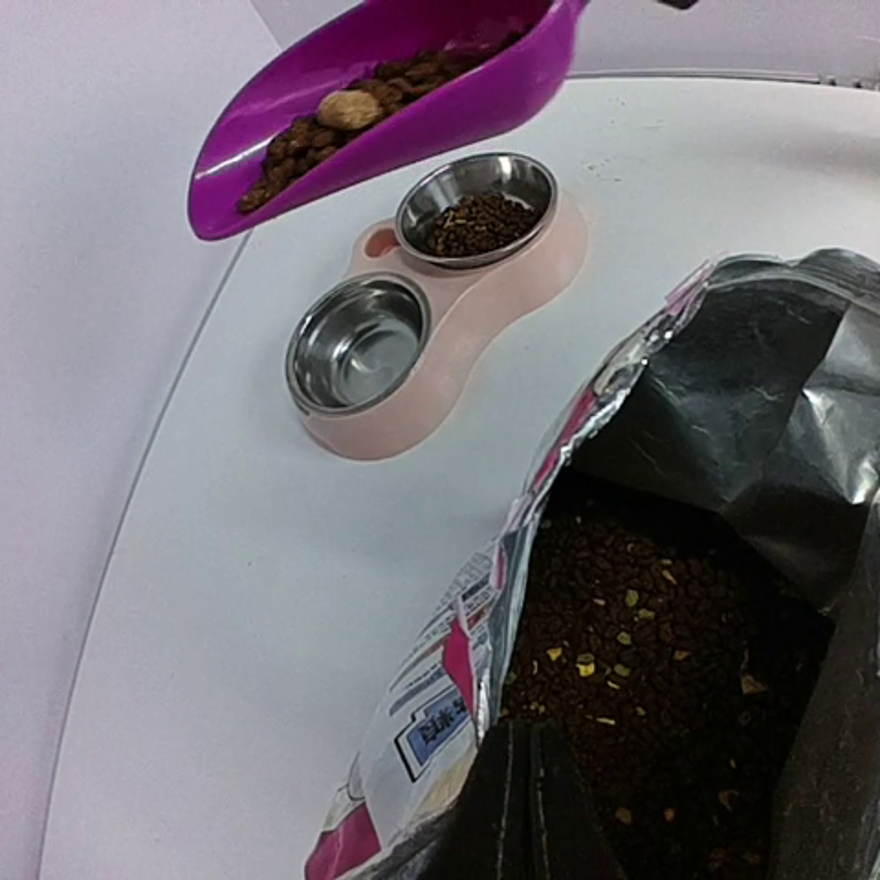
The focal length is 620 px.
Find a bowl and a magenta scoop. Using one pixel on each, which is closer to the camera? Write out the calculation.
Bowl: pixel (514, 175), depth ≈ 52.2 cm
Magenta scoop: pixel (514, 83), depth ≈ 12.6 cm
Depths: 12.6 < 52.2
Closer to the camera: magenta scoop
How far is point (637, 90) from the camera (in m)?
0.60
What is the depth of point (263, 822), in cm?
39.1
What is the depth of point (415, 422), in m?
0.48
